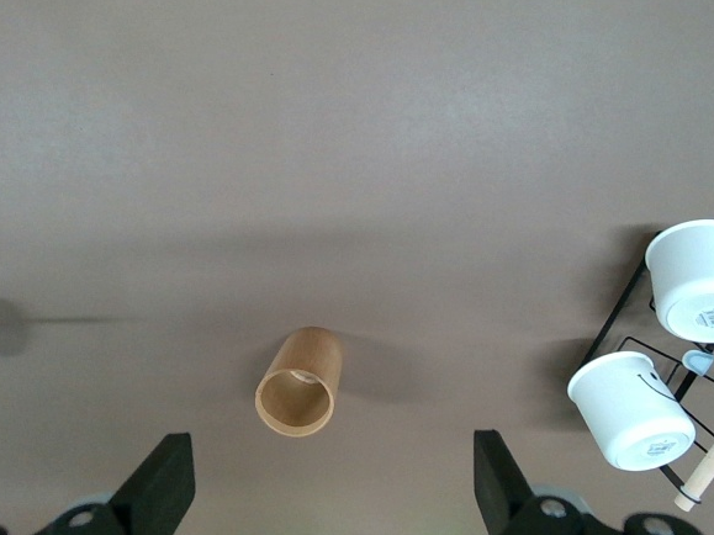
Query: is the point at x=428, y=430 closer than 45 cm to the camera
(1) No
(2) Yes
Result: 1
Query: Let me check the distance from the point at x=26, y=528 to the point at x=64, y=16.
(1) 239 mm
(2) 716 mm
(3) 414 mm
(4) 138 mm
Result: 2
